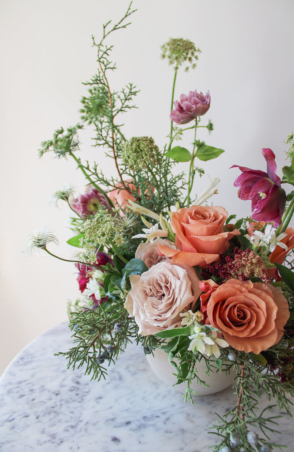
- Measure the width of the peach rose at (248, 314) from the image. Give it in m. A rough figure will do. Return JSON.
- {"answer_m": 0.09}
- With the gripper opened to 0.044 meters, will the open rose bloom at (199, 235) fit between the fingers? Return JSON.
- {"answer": false}
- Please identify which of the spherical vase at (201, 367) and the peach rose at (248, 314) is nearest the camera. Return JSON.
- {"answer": "peach rose"}
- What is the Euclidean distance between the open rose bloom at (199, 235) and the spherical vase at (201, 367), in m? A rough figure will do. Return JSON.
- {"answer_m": 0.18}
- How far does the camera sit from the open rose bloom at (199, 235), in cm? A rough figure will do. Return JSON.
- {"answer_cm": 54}
